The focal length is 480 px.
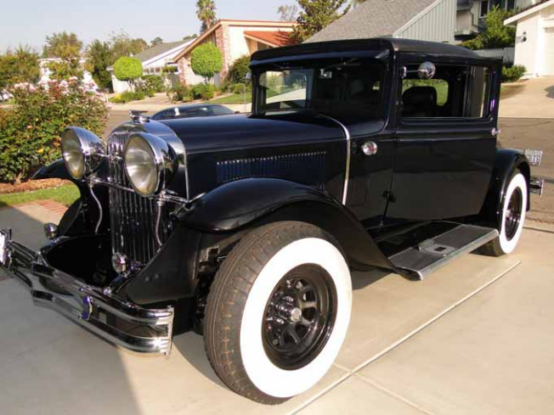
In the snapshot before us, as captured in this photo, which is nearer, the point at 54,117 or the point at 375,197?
the point at 375,197

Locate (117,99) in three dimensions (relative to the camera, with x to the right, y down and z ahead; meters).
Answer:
(-11.93, -8.08, 35.77)

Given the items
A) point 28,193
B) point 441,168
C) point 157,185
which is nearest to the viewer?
point 157,185

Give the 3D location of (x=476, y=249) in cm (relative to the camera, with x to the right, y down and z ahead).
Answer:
(174, 37, 416)

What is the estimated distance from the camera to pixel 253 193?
6.90 feet

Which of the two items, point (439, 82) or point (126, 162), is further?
point (439, 82)

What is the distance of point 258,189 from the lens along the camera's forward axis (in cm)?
213

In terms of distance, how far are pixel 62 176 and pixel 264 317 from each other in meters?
1.85

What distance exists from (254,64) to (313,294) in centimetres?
195

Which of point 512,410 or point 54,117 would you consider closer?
point 512,410

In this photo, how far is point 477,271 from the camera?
12.3ft

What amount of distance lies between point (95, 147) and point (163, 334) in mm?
1287

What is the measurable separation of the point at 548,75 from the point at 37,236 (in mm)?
23350

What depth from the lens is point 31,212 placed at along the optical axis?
5.71m

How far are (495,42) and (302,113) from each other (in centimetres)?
2551

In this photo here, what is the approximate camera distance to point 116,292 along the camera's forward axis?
225cm

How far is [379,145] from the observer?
9.65ft

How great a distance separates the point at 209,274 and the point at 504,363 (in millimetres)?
1635

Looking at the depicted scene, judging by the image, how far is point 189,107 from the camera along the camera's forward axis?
11480mm

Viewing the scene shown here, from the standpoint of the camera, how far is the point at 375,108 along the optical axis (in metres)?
2.97

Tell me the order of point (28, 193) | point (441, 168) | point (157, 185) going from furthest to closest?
1. point (28, 193)
2. point (441, 168)
3. point (157, 185)

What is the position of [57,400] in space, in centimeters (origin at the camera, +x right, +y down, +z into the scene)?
(-109, 96, 237)

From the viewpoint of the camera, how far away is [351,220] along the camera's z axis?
2406mm
